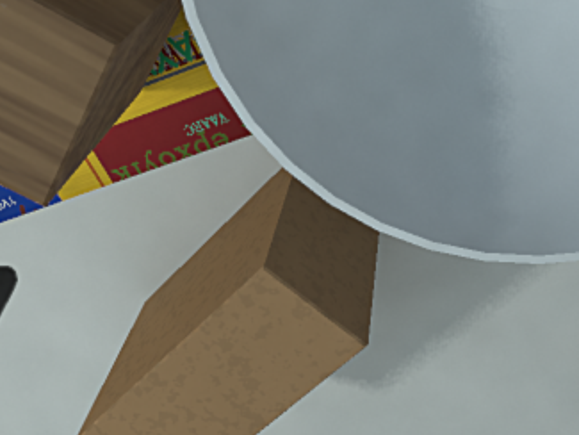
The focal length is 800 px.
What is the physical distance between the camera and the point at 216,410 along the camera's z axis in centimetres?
28.4

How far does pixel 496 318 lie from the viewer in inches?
13.70

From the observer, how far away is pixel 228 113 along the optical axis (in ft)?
1.03

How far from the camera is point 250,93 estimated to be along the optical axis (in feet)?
0.76

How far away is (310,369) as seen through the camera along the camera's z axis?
0.27 meters

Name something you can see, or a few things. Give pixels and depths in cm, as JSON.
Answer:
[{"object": "box", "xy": [236, 337], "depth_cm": 26.6}, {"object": "block", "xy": [9, 27], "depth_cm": 21.2}]
